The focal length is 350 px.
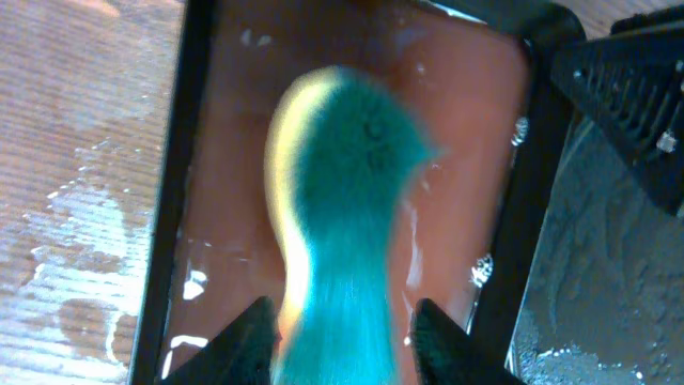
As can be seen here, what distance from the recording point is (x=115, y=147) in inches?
6.55

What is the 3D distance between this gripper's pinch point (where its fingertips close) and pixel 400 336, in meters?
0.139

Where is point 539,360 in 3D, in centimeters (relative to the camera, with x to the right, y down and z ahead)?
(14.1, 12.2, 25.1)

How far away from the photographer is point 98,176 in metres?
0.166

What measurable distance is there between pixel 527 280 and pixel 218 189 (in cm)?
19.2

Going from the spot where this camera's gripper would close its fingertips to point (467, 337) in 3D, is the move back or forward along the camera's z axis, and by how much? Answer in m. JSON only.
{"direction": "back", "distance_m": 0.023}

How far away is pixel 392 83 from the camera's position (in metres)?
0.193

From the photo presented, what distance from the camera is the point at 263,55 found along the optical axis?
0.176 m

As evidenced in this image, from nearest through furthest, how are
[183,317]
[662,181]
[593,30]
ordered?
[662,181]
[183,317]
[593,30]

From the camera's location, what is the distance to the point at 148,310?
0.179 meters

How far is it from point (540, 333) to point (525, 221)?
0.092 metres

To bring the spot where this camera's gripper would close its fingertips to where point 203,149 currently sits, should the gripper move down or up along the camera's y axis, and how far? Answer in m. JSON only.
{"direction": "up", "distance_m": 0.056}

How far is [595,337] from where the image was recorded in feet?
0.858

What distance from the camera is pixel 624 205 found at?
0.249 m

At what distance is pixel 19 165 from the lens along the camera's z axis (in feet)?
0.517

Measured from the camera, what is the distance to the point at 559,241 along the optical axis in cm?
23.8

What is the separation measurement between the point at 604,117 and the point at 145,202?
21.2 centimetres

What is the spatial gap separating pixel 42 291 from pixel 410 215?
0.194 metres

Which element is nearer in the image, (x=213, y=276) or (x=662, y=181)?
(x=662, y=181)

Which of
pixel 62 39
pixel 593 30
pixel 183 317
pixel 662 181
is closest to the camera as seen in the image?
pixel 662 181

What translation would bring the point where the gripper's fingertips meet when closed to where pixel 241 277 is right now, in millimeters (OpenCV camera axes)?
(-56, 12, 93)

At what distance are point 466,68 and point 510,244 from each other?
11.2 centimetres

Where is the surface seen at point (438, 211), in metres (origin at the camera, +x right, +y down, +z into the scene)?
(0.057, 0.011, 0.211)

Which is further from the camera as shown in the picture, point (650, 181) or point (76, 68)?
point (76, 68)

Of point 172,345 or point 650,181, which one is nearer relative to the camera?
point 650,181

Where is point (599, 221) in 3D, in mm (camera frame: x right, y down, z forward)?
(181, 21, 245)

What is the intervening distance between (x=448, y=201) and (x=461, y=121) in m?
0.048
